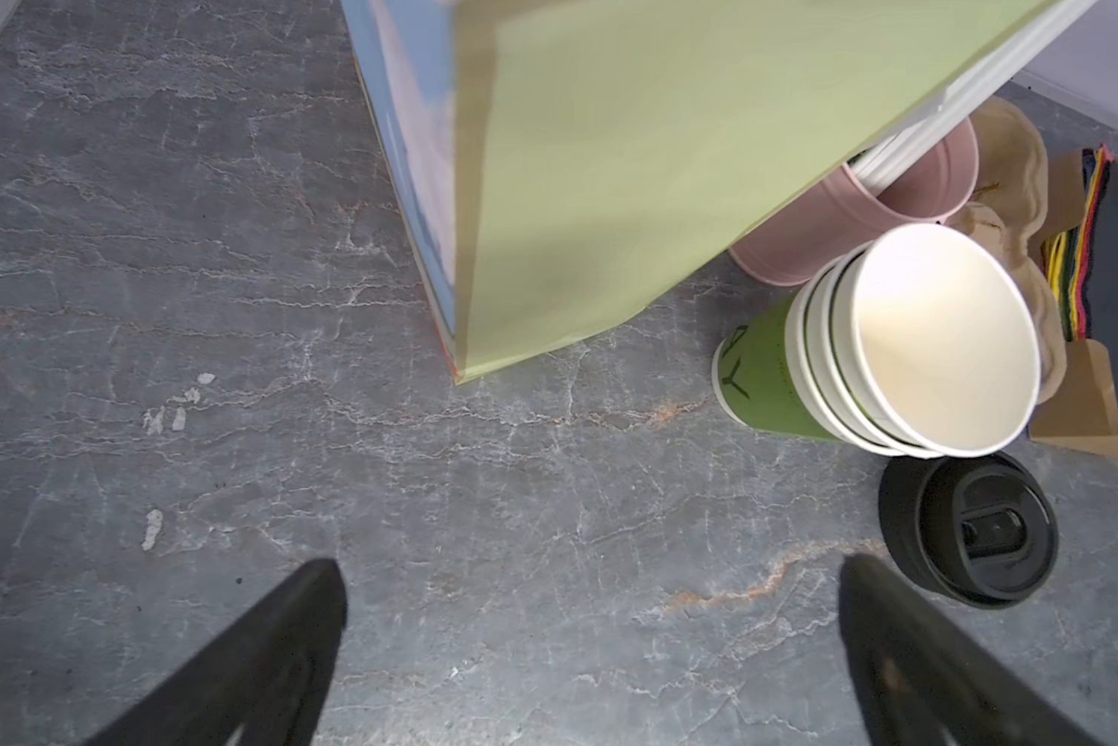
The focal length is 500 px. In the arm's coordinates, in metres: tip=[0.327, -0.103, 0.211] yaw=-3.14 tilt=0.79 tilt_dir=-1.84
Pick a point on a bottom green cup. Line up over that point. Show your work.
Bottom green cup: at (752, 379)
Going straight down, the gripper lands at: (482, 507)
Error right in the picture ≈ 0.138 m
Error up in the picture ≈ 0.062 m
Picture right, in the arm's axes = (cos(yaw), sin(yaw)) = (cos(-3.14), sin(-3.14)) = (-1.000, -0.002)
Picture up, in the arm's axes = (-sin(yaw), cos(yaw)) = (0.002, -1.000)
Move = error right × picture right + error up × picture up = 0.138 × (-1.000, -0.002) + 0.062 × (0.002, -1.000) = (-0.138, -0.062) m
Target = tip + move = (0.327, -0.103) + (-0.138, -0.062) = (0.189, -0.165) m
Distance to move = √((-0.138)² + (-0.062)²) = 0.151 m
Already lined up (within 0.02 m)? 0.151 ≥ 0.02, so no
